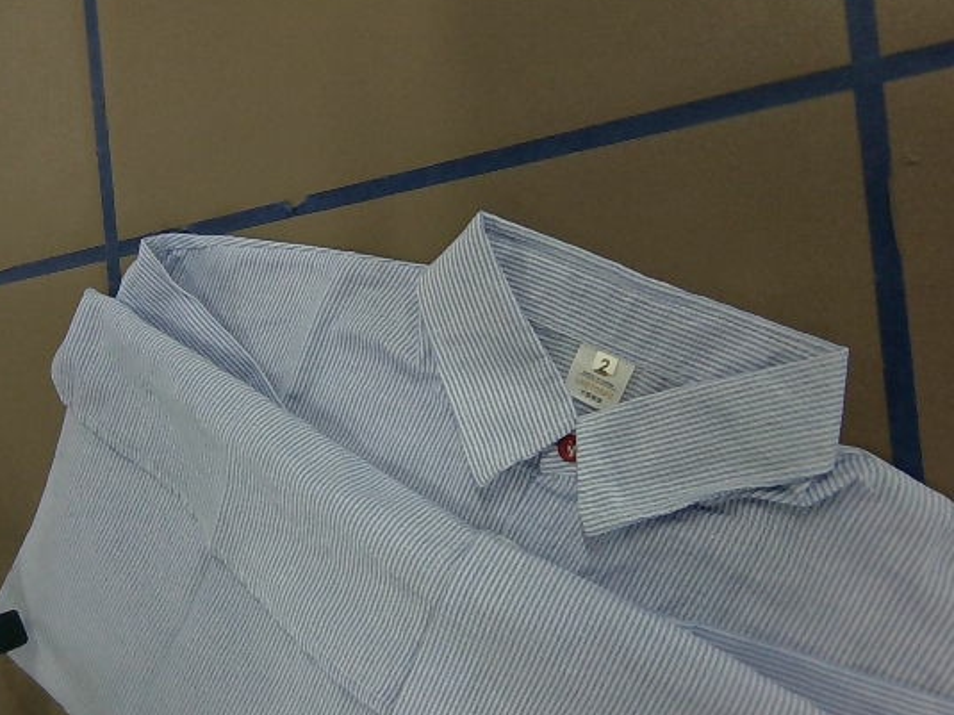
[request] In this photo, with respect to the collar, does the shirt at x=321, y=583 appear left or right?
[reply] left
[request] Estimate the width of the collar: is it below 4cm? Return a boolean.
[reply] False
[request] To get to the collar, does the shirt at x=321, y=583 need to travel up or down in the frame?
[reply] up
